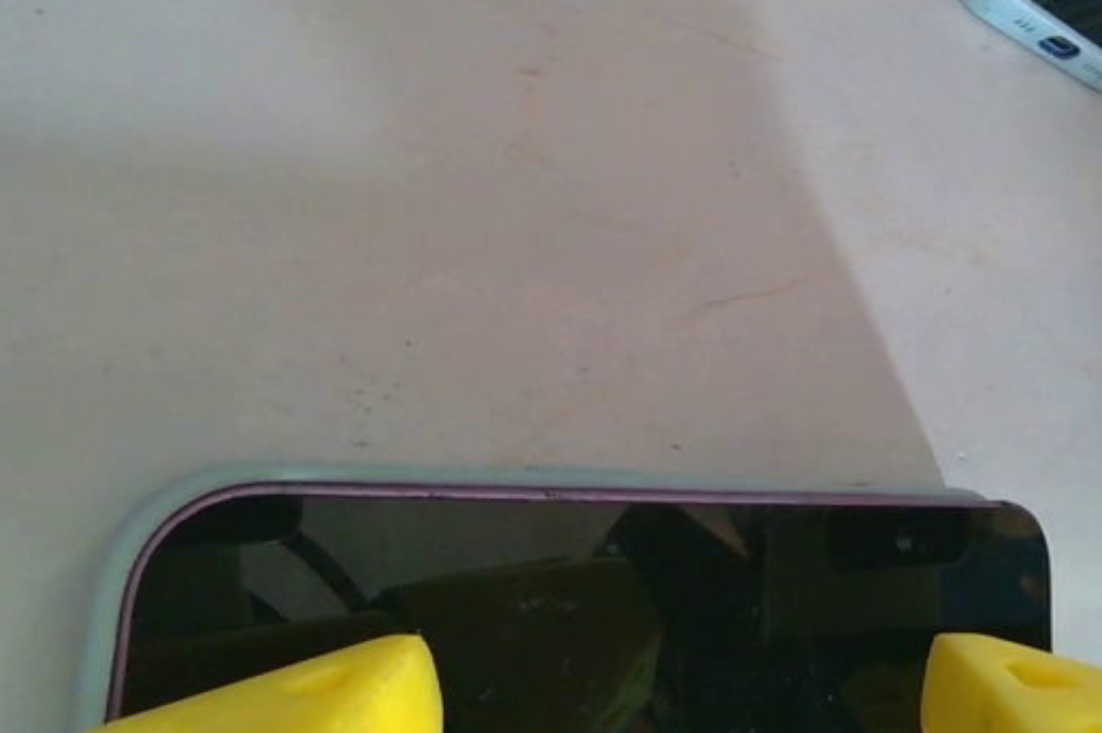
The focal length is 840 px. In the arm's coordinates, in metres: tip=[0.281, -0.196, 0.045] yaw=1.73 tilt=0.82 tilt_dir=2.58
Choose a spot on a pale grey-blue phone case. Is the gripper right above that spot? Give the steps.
Pale grey-blue phone case: pixel (114, 593)
Going straight down, the gripper lands at: (558, 641)
Error right in the picture ≈ -0.053 m
Error up in the picture ≈ 0.011 m
Picture right, in the arm's axes = (cos(yaw), sin(yaw)) = (cos(1.73), sin(1.73)) = (-0.159, 0.987)
Picture up, in the arm's axes = (-sin(yaw), cos(yaw)) = (-0.987, -0.159)
Move = error right * picture right + error up * picture up = -0.053 * (-0.159, 0.987) + 0.011 * (-0.987, -0.159) = (-0.002, -0.054) m
New position = tip + move = (0.281, -0.196) + (-0.002, -0.054) = (0.279, -0.250) m
Distance to move = sqrt((-0.002)^2 + (-0.054)^2) = 0.054 m
Lined up (within 0.02 m)? 0.054 >= 0.02, so no
